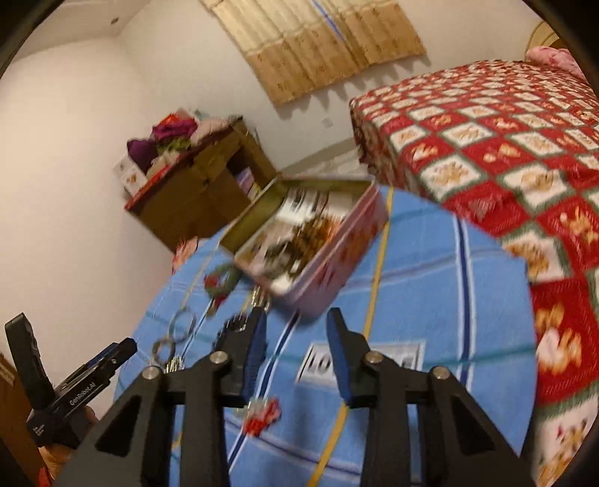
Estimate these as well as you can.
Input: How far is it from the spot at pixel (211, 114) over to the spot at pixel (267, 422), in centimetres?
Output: It comes to 235.9 cm.
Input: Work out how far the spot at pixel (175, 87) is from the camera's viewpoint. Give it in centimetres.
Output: 157.1 cm.
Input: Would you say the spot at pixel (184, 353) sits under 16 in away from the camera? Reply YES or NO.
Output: YES.
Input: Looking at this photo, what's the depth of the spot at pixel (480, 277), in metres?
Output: Estimated at 0.118 m.
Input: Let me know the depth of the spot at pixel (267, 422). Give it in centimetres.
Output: Maybe 15.0 cm.
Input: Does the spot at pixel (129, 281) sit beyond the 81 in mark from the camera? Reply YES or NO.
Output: NO.
